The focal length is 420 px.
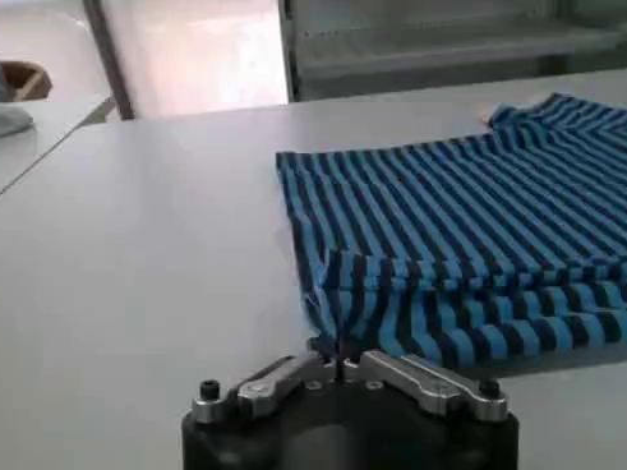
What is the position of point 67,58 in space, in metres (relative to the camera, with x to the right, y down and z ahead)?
(-0.957, -0.686, 1.622)

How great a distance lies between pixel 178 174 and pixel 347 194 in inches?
7.94

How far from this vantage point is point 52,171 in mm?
500

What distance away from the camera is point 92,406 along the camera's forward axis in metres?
0.22

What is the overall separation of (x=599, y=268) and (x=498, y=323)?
89 millimetres

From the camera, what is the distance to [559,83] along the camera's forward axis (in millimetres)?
627

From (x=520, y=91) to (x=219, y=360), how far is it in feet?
1.90

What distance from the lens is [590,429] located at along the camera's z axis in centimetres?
19.2

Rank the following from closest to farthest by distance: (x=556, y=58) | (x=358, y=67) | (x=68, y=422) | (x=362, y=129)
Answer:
(x=68, y=422)
(x=362, y=129)
(x=358, y=67)
(x=556, y=58)

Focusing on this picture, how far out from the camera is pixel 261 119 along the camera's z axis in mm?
597

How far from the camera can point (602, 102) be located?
548 millimetres

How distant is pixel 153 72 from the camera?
5.451 feet

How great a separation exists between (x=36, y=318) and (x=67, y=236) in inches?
4.25

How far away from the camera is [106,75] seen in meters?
1.65

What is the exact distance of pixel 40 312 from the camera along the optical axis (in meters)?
0.29

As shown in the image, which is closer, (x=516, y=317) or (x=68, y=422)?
(x=68, y=422)

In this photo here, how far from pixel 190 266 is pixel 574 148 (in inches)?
15.44

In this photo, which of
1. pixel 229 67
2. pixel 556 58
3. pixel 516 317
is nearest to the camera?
pixel 516 317

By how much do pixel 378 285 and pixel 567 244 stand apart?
146mm

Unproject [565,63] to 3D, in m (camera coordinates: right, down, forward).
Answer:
(0.863, -0.589, 1.448)

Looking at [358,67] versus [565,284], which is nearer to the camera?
[565,284]

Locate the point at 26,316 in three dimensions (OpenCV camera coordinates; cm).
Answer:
(-20.0, 5.7, 28.9)
